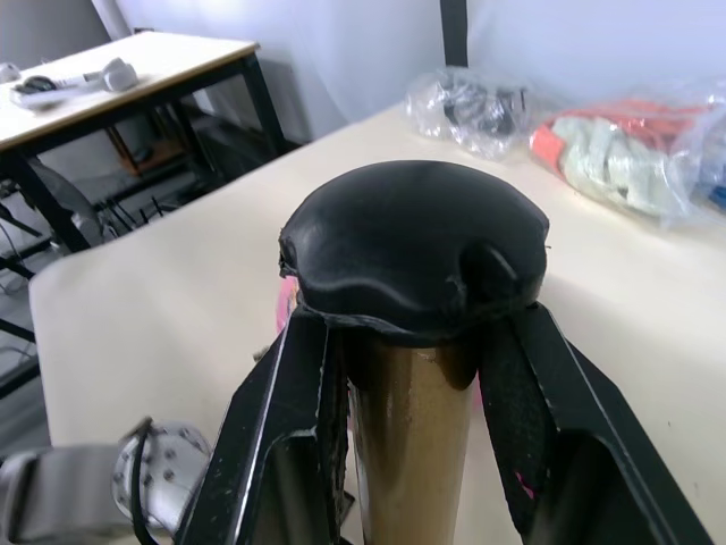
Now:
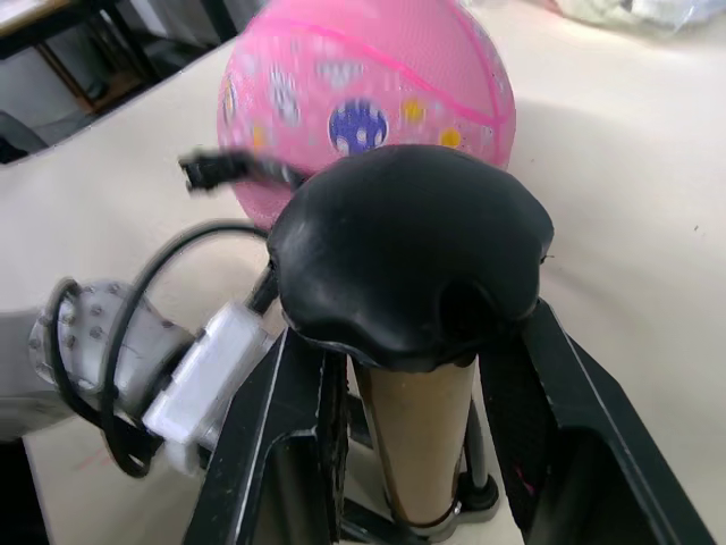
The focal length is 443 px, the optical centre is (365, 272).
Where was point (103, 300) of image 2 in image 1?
[176, 444]
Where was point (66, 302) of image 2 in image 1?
[146, 442]
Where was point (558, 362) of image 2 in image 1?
on the gripper
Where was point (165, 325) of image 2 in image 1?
hidden
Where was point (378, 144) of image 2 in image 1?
hidden
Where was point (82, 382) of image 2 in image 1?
[151, 518]
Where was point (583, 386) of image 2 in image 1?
on the gripper
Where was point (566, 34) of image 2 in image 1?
[572, 206]
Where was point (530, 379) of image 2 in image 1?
on the gripper
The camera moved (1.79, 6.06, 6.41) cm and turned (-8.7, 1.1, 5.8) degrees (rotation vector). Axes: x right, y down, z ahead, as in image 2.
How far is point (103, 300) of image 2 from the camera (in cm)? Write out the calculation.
Match in image 1: (176, 444)
Lens distortion: small
Corrected for the turn = (176, 444) rotated by (8.7, -1.1, -5.8) degrees = (190, 389)
Shift in y = 389 - 300 = 89 px
Pixels from centre = 389 - 272 = 117 px
Depth = (focal length * move down - pixels from centre * move ahead) / shift = (443 * 6.06 - 117 * 6.41) / 89 = (2684.58 - 749.97) / 89 = 1934.61 / 89 = 21.7 cm
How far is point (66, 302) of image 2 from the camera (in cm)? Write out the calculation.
Match in image 1: (146, 442)
Lens distortion: small
Corrected for the turn = (146, 442) rotated by (8.7, -1.1, -5.8) degrees = (161, 390)
Shift in x = 161 - 66 = 95 px
Pixels from centre = 161 - 365 = -204 px
Depth = (focal length * move right - pixels from centre * move ahead) / shift = (443 * 1.79 - (-204) * 6.41) / 95 = (792.97 - (-1307.64)) / 95 = 2100.61 / 95 = 22.1 cm
